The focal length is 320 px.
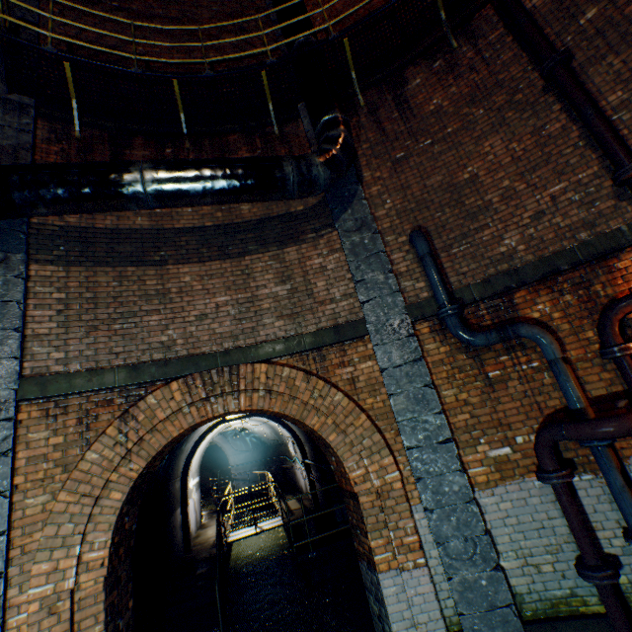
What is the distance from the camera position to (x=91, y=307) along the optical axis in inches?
187

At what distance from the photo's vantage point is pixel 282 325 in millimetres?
5355

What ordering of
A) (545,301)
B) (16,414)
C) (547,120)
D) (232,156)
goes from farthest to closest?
(232,156), (547,120), (545,301), (16,414)

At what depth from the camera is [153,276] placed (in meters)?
5.29

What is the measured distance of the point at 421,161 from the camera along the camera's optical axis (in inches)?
228

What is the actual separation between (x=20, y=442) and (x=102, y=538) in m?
1.52

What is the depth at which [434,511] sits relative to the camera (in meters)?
4.21

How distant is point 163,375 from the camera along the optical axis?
15.3 ft

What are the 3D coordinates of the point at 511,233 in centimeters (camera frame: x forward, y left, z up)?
(491, -303, 128)

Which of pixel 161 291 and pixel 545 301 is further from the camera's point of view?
pixel 161 291

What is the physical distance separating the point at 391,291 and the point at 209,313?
9.95 ft

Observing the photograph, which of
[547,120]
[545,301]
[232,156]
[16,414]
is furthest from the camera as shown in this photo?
[232,156]

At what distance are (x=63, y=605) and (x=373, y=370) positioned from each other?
458cm

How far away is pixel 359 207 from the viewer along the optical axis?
5715mm

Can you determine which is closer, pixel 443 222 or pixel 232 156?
pixel 443 222

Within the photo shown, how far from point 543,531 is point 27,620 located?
19.7 ft

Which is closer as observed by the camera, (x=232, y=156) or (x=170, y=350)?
(x=170, y=350)

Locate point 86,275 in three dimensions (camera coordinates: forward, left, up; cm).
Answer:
(491, 356, 64)

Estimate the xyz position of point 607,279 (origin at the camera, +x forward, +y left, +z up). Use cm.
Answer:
(423, -390, 48)

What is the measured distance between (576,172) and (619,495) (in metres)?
4.25

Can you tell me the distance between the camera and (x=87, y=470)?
3.89m

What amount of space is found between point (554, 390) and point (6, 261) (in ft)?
25.2

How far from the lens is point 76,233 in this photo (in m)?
5.09
